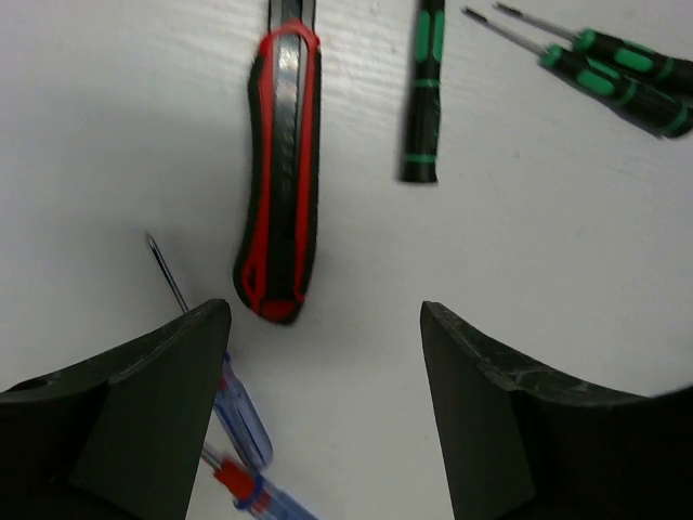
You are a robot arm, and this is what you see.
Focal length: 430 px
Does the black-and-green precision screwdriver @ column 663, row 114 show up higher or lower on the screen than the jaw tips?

higher

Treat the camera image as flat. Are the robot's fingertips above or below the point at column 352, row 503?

above

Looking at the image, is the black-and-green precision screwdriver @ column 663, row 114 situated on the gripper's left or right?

right

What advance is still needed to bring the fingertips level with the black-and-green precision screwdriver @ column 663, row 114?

126 mm

